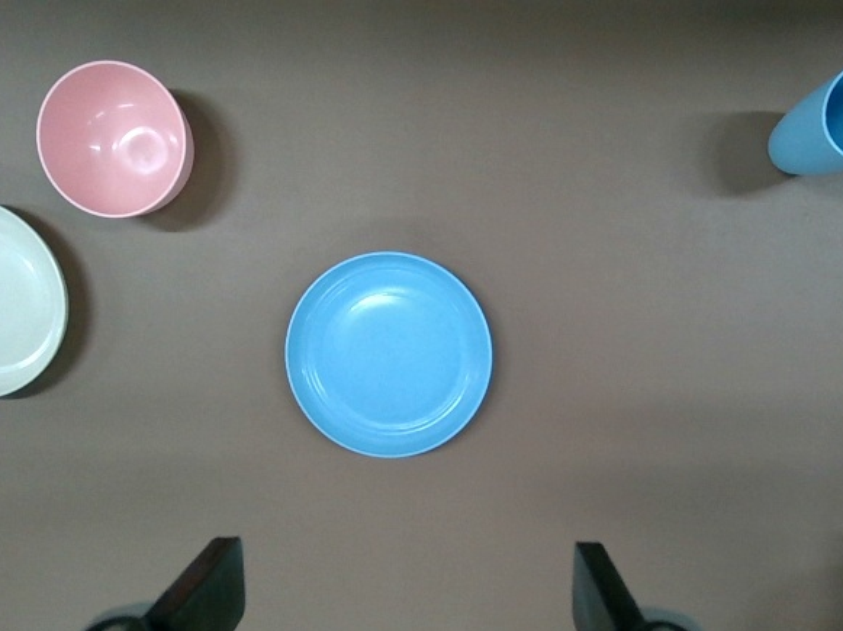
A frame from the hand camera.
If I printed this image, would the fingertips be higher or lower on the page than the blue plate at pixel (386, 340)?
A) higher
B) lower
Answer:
B)
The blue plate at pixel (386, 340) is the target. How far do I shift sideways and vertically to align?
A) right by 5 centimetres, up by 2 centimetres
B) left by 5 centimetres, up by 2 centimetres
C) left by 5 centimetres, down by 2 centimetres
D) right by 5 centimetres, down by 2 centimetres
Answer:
B)
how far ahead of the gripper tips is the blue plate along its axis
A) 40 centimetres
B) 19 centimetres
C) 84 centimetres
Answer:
A)
